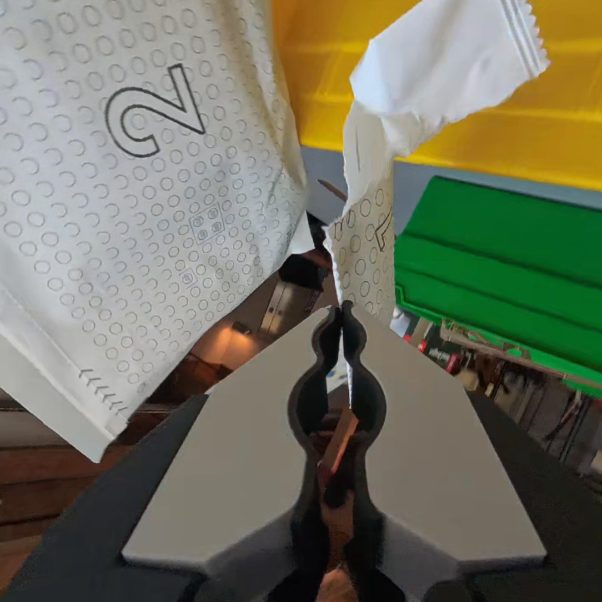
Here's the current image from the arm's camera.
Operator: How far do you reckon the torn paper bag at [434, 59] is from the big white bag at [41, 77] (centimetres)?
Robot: 13.4 centimetres
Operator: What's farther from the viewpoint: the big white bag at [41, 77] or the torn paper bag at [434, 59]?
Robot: The big white bag
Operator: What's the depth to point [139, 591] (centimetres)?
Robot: 5.9 centimetres
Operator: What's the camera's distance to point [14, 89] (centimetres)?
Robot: 17.4 centimetres
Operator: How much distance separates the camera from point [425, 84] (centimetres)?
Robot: 14.9 centimetres
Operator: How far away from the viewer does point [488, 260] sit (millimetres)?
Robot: 308 millimetres
